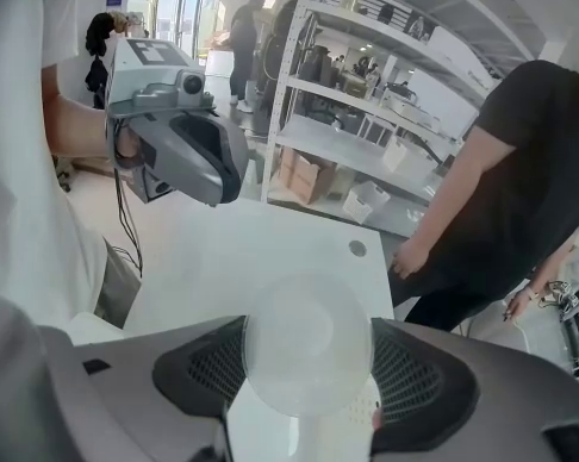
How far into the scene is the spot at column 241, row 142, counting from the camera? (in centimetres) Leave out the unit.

15.1

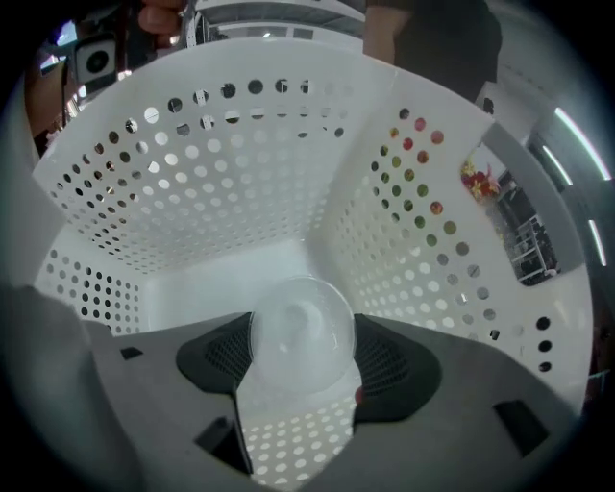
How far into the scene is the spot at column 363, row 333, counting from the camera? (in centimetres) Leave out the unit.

7.5

